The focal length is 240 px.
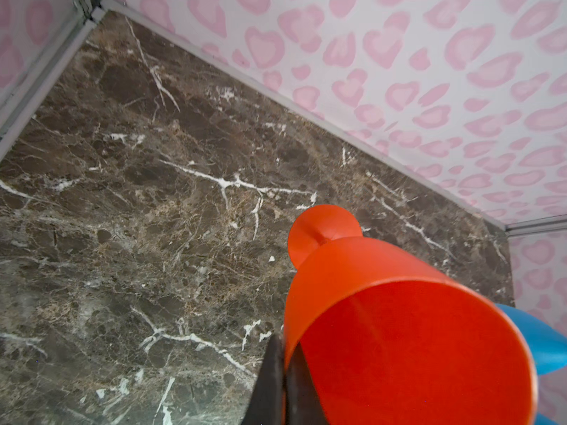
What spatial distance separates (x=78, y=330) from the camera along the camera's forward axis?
283 mm

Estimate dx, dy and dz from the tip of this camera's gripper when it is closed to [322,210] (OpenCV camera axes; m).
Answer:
(0.038, -0.052, 0.137)

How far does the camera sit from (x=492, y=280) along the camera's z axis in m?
0.650

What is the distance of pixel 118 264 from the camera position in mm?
312

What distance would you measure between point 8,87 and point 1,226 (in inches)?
7.83

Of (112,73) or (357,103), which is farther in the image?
(357,103)

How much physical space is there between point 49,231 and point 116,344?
154 mm

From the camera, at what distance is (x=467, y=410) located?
0.089 metres

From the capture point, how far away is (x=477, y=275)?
627mm

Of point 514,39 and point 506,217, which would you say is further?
point 506,217

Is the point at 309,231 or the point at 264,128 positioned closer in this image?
the point at 309,231

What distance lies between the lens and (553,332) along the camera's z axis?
0.868 feet

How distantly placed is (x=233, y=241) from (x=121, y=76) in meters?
0.294

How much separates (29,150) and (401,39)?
0.541 meters

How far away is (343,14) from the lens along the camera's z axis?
357 mm

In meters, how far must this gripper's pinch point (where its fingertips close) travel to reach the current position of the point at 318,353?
0.040

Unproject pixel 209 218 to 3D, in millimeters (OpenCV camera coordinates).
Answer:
(-116, 9, 374)

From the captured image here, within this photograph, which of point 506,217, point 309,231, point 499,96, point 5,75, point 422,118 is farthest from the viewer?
point 506,217

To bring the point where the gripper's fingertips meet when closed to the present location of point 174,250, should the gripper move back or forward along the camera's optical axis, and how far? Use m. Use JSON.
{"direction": "forward", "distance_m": 0.248}

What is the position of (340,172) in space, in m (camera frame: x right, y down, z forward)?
(0.120, -0.080, 0.508)

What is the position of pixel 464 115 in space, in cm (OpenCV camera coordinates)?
(35.3, -17.7, 46.4)

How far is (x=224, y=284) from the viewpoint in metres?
0.362

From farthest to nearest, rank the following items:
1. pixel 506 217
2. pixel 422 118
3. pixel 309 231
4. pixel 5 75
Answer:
pixel 506 217
pixel 422 118
pixel 5 75
pixel 309 231

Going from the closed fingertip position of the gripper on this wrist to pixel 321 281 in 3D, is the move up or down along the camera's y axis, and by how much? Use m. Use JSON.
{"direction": "up", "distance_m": 0.027}

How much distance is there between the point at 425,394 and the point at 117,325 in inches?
13.32

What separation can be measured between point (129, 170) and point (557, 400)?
42.21 inches

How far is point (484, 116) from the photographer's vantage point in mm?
457
